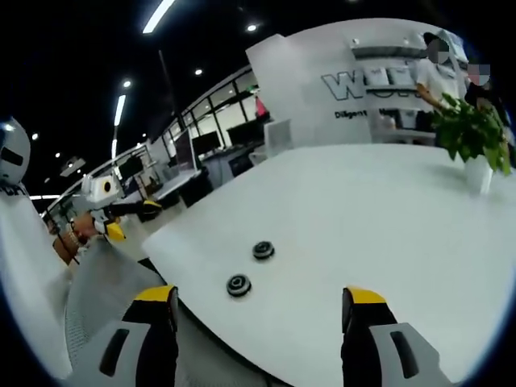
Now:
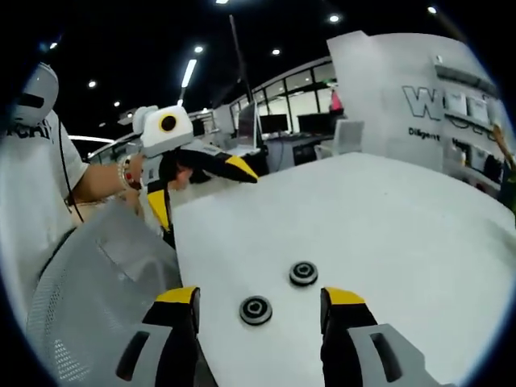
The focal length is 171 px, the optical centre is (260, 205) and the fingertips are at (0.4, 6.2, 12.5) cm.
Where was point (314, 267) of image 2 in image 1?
[269, 243]
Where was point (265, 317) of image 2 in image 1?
[246, 287]
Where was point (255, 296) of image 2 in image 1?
[235, 274]
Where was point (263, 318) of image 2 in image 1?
[244, 287]
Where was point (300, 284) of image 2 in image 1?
[262, 257]
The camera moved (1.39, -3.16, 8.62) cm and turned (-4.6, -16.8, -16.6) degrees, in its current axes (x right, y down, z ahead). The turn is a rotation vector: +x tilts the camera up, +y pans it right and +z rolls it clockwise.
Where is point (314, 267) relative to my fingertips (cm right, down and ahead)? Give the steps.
In image 1: (269, 243)
Lens distortion: too large to triangulate
Depth ≈ 23.4 cm
Right of the camera ≈ 8.0 cm
Down from the camera ≈ 9.3 cm
Offset = (right, down, depth) - fingertips = (8.0, 9.3, 23.4) - (0.4, 6.2, 12.5) = (7.6, 3.1, 10.9) cm
Between the fingers? no
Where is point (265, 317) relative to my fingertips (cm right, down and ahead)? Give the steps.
In image 1: (246, 287)
Lens distortion: too large to triangulate
Depth ≈ 17.7 cm
Right of the camera ≈ 0.7 cm
Down from the camera ≈ 13.9 cm
Offset = (right, down, depth) - fingertips = (0.7, 13.9, 17.7) - (0.4, 6.2, 12.5) = (0.3, 7.7, 5.2) cm
Between the fingers? no
